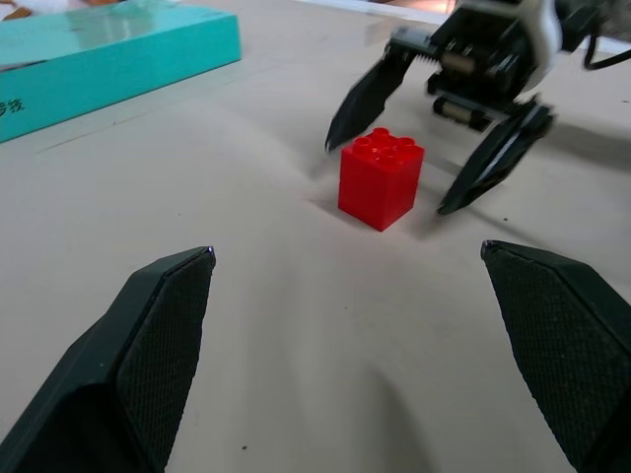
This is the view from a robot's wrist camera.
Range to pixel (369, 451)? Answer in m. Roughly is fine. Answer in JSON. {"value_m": 0.11}
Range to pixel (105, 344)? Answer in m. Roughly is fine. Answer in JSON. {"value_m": 0.06}
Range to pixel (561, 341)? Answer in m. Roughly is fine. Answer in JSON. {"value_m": 0.07}
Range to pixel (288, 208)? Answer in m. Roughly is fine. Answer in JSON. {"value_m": 0.21}
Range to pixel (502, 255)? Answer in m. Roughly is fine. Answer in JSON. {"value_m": 0.09}
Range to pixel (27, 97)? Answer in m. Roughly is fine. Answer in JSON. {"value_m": 0.27}
